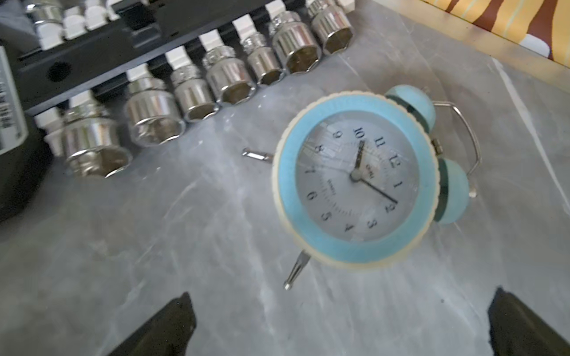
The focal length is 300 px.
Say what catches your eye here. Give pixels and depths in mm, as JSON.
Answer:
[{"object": "socket rail", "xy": [187, 17], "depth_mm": 204}]

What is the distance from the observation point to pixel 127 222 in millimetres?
206

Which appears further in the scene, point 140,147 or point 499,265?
point 140,147

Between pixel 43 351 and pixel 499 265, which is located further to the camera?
pixel 43 351

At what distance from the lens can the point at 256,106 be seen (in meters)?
0.207

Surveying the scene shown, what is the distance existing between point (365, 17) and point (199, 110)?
0.135 m

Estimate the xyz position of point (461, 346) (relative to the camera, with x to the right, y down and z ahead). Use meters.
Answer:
(0.103, 0.091, 0.170)

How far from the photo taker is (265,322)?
18.6 cm

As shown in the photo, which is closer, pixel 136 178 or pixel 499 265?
pixel 499 265

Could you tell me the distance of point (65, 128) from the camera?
0.631 feet

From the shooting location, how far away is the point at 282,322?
0.185 meters

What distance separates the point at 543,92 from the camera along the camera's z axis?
18.4 centimetres

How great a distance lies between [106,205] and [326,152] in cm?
14.6

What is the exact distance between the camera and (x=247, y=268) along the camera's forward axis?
19.2 centimetres

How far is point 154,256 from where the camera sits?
7.88 inches

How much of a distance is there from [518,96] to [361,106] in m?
0.136

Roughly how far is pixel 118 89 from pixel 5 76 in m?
0.066

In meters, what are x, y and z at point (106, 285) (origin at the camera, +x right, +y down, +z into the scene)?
(-0.101, 0.057, 0.201)
